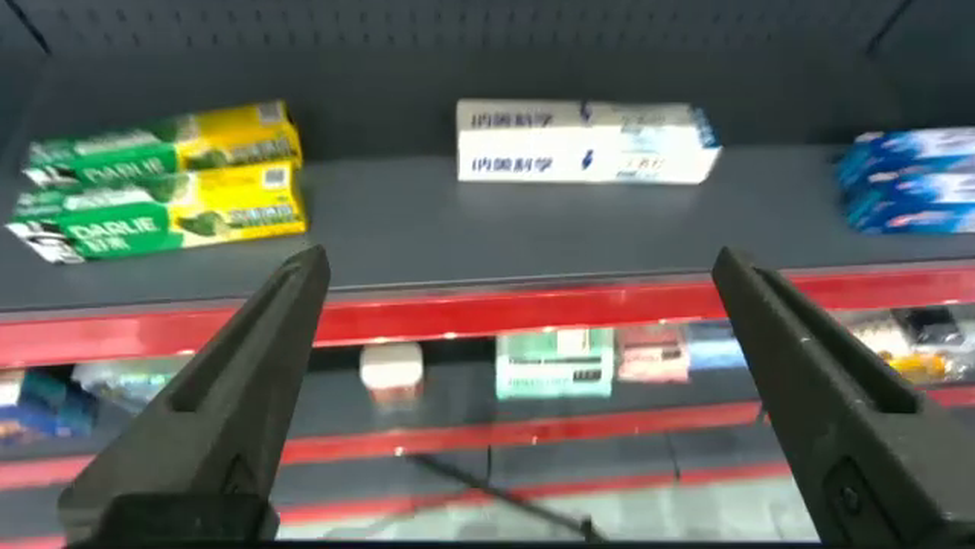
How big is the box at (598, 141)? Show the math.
Actual span ≈ 21.3 cm
Opposite edges: (457, 140), (717, 143)
Span in pixels = √((717 − 457)² + (143 − 140)²) = 260 px
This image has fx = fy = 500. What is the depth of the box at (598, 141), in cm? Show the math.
Distance = focal length × actual span / span in pixels = 500 × 21.3 / 260 = 41.0 cm
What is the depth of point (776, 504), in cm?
120.0
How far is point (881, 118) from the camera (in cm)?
51.2
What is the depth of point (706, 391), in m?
0.785
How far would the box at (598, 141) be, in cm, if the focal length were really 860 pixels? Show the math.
Distance = focal length × actual span / span in pixels = 860 × 21.3 / 260 = 70.5 cm
